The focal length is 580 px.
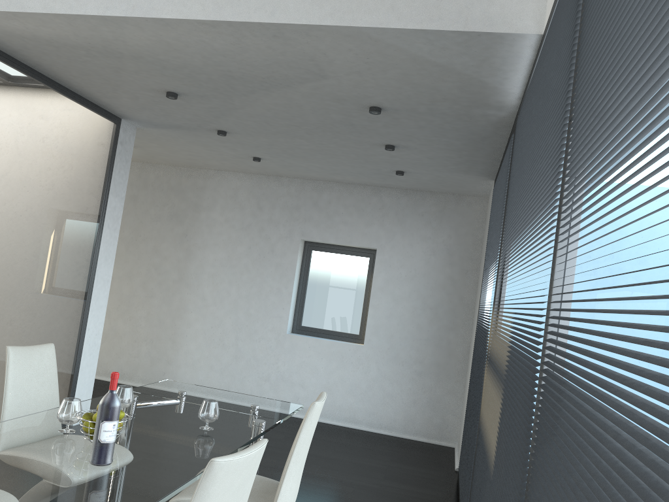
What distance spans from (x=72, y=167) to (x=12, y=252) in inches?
34.0

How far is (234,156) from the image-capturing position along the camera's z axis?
6040 mm

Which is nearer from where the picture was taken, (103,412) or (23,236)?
(103,412)

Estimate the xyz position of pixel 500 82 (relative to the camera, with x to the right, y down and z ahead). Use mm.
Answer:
(896, -907, 3123)

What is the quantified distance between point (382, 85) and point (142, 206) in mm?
4615

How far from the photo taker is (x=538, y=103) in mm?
2333

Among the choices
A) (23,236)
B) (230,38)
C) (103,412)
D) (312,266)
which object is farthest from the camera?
(312,266)

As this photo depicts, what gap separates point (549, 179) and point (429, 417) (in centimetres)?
496

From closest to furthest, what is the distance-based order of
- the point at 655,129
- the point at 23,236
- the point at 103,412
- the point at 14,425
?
the point at 655,129 → the point at 103,412 → the point at 14,425 → the point at 23,236

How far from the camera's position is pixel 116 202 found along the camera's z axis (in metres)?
5.19

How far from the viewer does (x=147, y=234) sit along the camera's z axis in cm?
711

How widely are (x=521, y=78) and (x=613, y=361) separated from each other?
2.50m

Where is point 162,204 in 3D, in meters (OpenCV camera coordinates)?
(-2.11, -0.56, 7.11)

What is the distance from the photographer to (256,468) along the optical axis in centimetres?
184

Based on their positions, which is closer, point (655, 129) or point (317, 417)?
point (655, 129)

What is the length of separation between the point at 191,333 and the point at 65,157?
296cm

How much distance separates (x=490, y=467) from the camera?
7.69 feet

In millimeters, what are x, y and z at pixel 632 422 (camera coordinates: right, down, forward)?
(377, 217, 735)

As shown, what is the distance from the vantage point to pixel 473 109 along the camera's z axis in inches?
142

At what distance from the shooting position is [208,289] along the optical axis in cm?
688

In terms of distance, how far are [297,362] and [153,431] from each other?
4.06 m

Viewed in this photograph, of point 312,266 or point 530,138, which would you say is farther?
point 312,266

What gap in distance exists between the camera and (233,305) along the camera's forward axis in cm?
680
